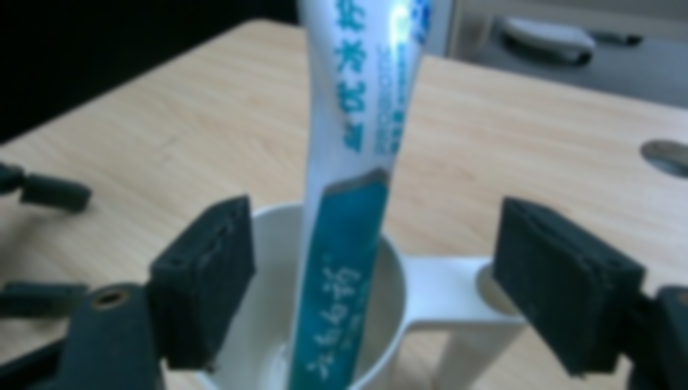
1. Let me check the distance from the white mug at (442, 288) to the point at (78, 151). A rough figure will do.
About 15 in.
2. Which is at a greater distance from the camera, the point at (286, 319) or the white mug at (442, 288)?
The point at (286, 319).
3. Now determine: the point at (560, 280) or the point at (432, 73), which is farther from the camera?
The point at (432, 73).
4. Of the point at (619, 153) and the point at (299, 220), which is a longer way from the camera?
The point at (619, 153).
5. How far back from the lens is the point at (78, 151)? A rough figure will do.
About 13 in.
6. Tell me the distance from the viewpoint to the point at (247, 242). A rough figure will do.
About 4 in.
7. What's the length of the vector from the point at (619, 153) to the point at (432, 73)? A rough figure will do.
About 8 in.
